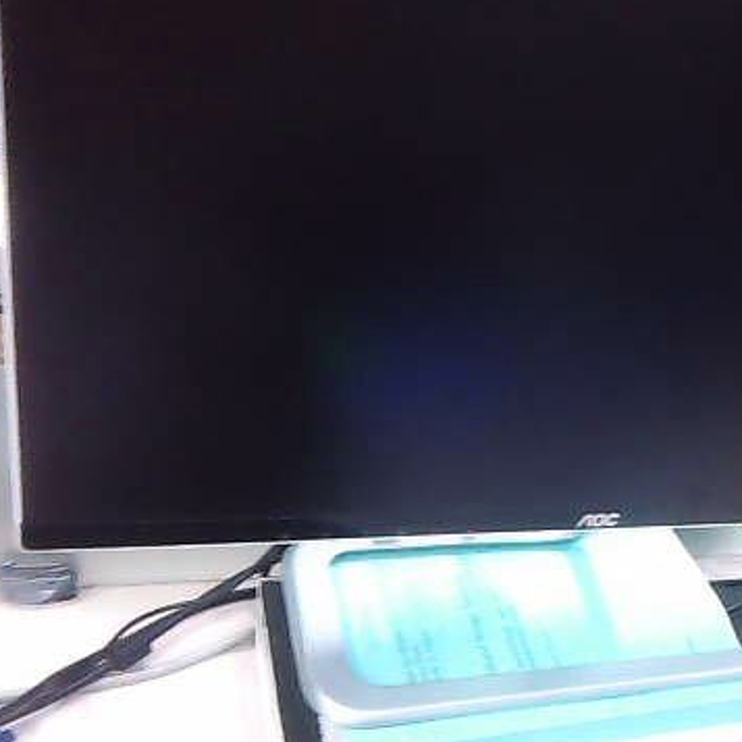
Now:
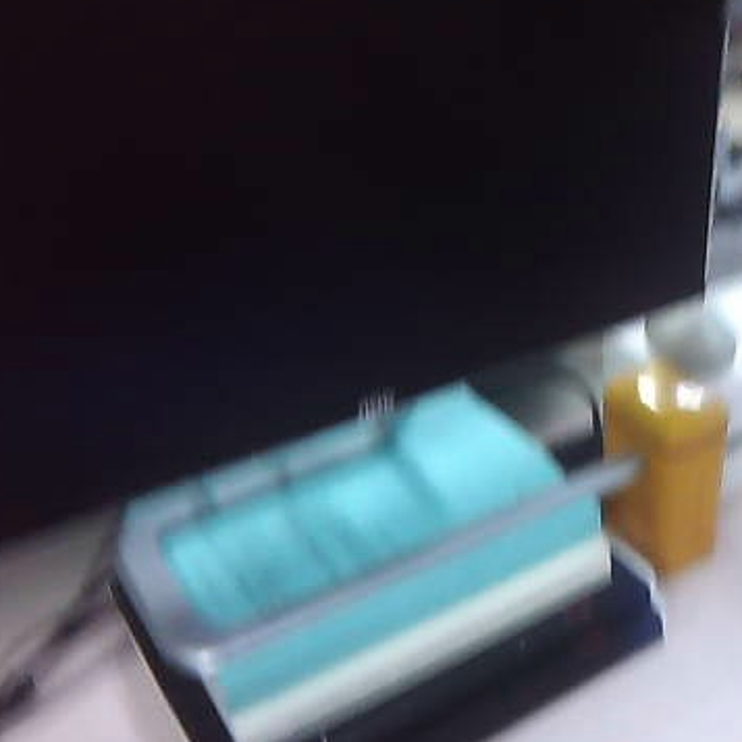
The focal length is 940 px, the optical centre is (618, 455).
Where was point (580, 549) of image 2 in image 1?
[734, 725]
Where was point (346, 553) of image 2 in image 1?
[506, 649]
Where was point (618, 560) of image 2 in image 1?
out of view
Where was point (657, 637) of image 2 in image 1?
out of view
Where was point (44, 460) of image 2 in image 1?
[291, 470]
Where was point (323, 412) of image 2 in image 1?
[550, 506]
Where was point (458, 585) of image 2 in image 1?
[604, 723]
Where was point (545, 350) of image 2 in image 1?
out of view
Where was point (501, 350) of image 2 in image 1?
[735, 501]
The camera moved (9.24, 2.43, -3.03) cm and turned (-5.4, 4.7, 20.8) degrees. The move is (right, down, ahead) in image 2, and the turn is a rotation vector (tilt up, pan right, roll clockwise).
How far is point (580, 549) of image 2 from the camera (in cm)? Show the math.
Same point in image 1: (734, 725)
Lens distortion: small
With the camera's turn undone = (734, 725) rotated by (5.4, -4.7, -20.8) degrees = (726, 588)
Shift in x = 726 - 580 = 146 px
Pixels from centre = 726 - 618 = 108 px
Depth = (focal length * move right - pixels from centre * move ahead) / shift = (940 * 9.24 - 108 * (-3.03)) / 146 = (8685.6 - (-327.24)) / 146 = 9012.84 / 146 = 61.7 cm
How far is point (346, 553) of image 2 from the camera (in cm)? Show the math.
Same point in image 1: (506, 649)
Lens distortion: small
With the camera's turn undone = (506, 649) rotated by (5.4, -4.7, -20.8) degrees = (491, 602)
Shift in x = 491 - 346 = 145 px
Pixels from centre = 491 - 618 = -127 px
Depth = (focal length * move right - pixels from centre * move ahead) / shift = (940 * 9.24 - (-127) * (-3.03)) / 145 = (8685.6 - 384.81) / 145 = 8300.79 / 145 = 57.2 cm
